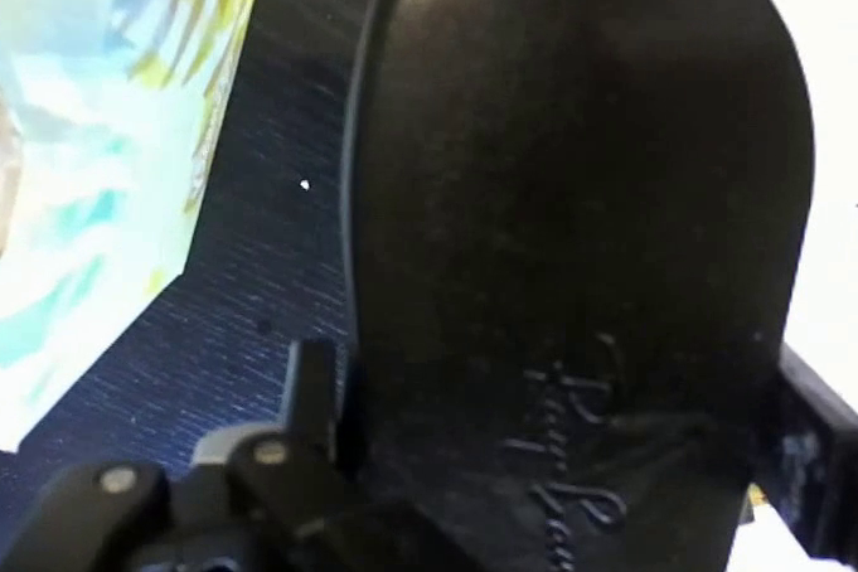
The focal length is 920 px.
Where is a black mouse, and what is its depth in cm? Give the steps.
Pixel: (580, 177)
Opposite edges: (344, 210), (799, 249)
Span in pixels = √((799 − 344)² + (249 − 210)²) = 457 px
True span ≈ 7.1 cm
Depth = focal length × true span / span in pixels = 920 × 7.1 / 457 = 14.3 cm
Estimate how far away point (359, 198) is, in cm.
14.1
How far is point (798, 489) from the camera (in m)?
0.139
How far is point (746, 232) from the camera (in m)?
0.143
